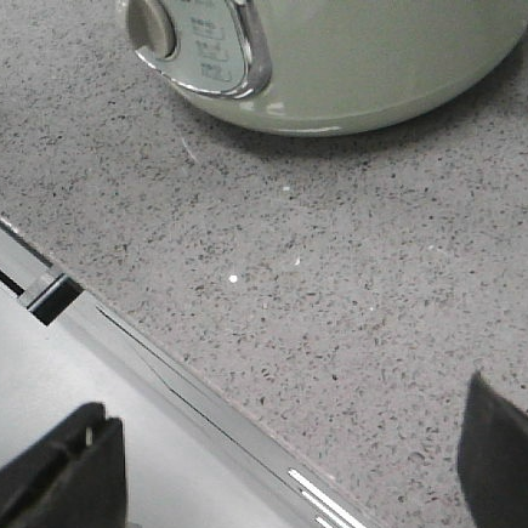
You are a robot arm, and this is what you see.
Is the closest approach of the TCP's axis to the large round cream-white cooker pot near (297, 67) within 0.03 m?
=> no
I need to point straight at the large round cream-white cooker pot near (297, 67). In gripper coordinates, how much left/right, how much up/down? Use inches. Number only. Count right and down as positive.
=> 0.2, -2.5
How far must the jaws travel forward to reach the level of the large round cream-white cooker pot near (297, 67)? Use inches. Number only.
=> 8.2
